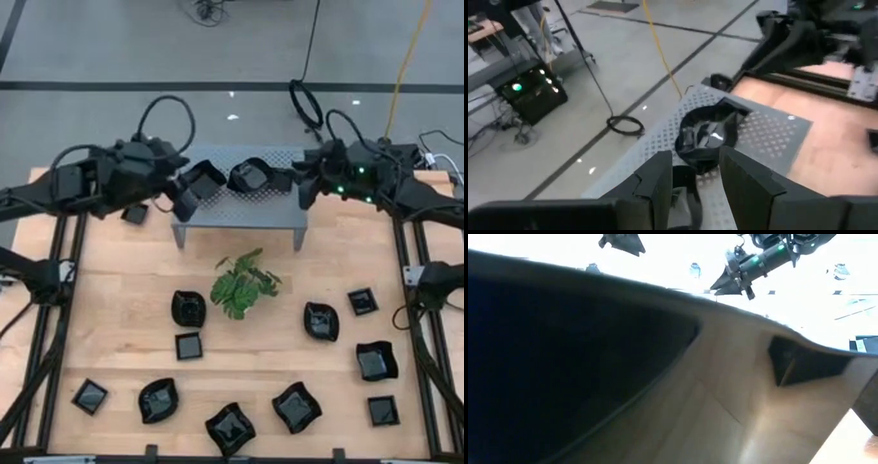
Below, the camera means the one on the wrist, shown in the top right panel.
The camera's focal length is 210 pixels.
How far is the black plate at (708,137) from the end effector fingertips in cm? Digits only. 22.4
